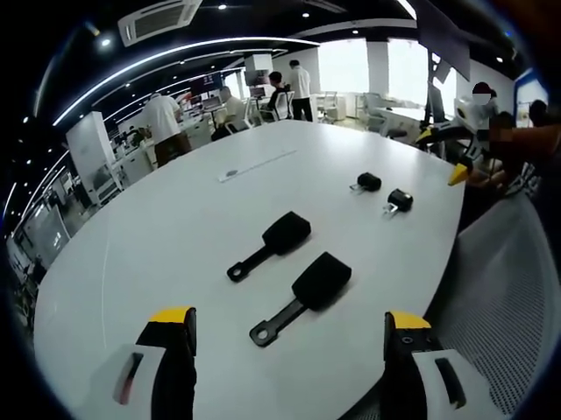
> Is the surface at (363,89) more in the foreground than the surface at (406,299)?
no
> Which is at less depth: the surface at (266,131) or the surface at (209,339)?
the surface at (209,339)
> is the surface at (254,355) nearer to camera compared to the surface at (198,130)
yes
> From this vantage point, how far off is the surface at (273,345)?
19.1 centimeters
> Please compute the straight-line distance between the surface at (254,355) and the surface at (273,345).
2.8 centimeters
